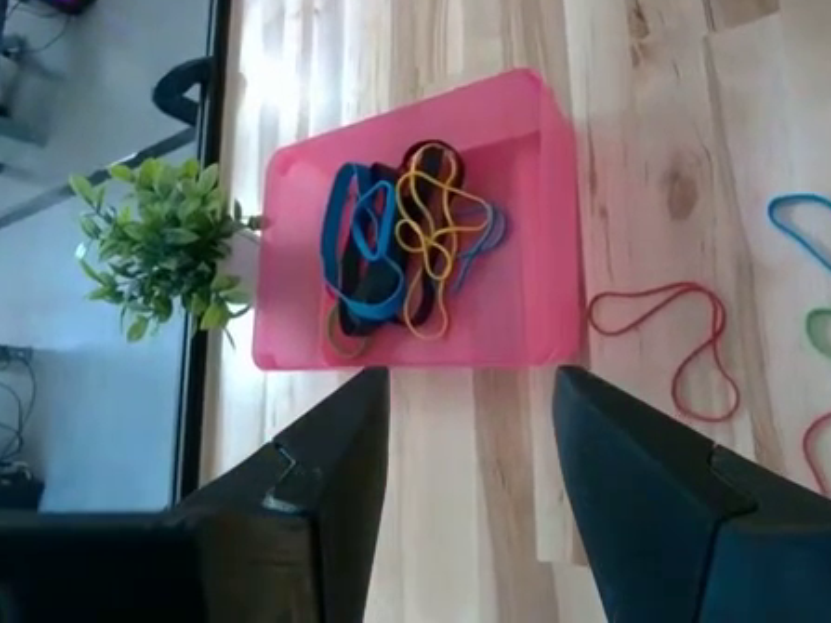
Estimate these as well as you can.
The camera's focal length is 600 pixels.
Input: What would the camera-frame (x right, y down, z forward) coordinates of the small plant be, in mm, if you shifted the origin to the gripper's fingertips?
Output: (-219, -64, 358)
